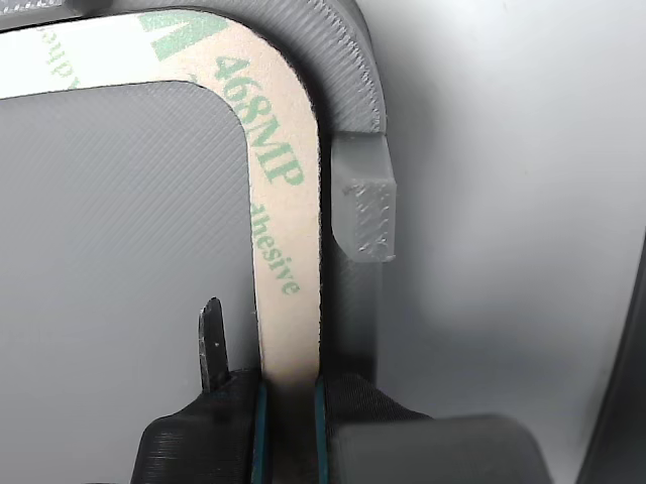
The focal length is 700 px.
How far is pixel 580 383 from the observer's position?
0.655 ft

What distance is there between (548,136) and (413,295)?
55 mm

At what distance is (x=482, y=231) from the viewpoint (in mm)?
174

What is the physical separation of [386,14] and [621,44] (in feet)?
0.192

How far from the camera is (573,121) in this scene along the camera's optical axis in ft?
0.522

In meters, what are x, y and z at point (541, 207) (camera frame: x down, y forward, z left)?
(-0.013, 0.171, -0.053)

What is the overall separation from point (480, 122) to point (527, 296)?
0.052m

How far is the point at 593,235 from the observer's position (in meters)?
0.175

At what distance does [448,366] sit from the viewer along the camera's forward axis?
0.637 ft

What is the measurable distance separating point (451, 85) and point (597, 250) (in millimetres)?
62

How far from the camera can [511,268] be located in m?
0.179

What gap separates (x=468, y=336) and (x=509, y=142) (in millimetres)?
57

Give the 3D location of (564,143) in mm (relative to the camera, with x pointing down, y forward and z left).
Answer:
(-28, 162, -57)

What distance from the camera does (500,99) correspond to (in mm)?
156

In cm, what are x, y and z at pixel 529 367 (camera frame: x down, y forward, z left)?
(3.2, 19.5, -5.7)

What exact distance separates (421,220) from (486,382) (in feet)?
0.187

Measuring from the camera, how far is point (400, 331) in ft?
0.617

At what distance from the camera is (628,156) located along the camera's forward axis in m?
0.164
